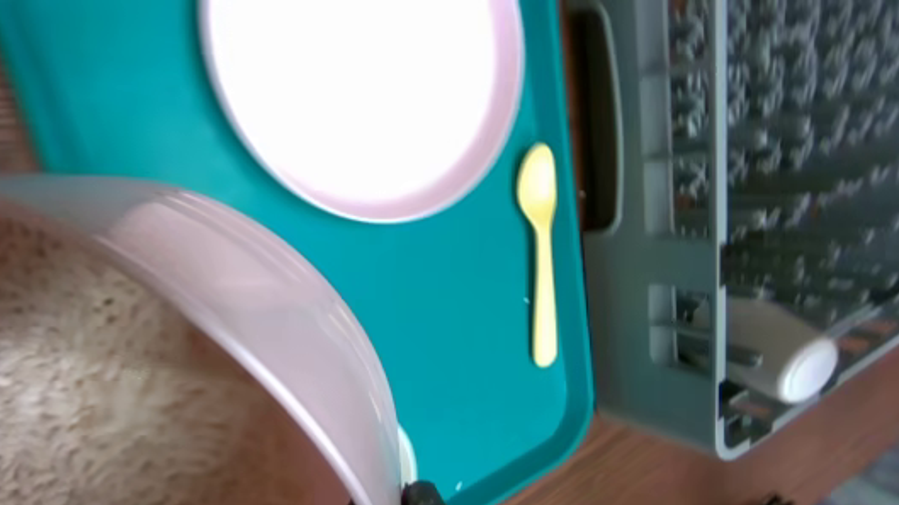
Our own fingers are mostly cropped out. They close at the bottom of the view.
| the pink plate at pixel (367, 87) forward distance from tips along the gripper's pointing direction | 258 mm |
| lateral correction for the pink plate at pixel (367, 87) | left |
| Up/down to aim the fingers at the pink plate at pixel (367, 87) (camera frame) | up |
